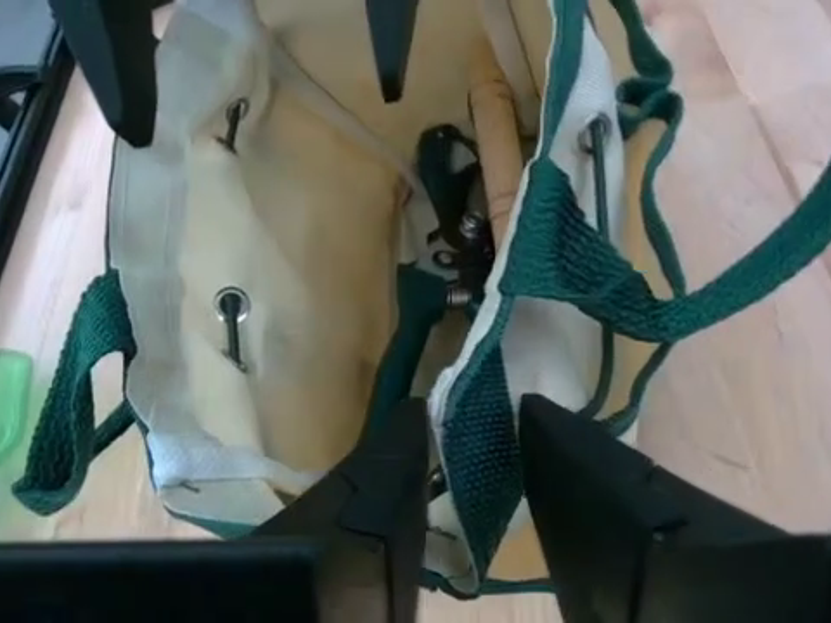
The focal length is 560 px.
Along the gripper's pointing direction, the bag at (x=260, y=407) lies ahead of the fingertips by 4 cm.
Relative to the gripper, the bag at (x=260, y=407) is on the left.
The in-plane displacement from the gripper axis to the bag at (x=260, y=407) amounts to 5 cm to the left and 2 cm down.
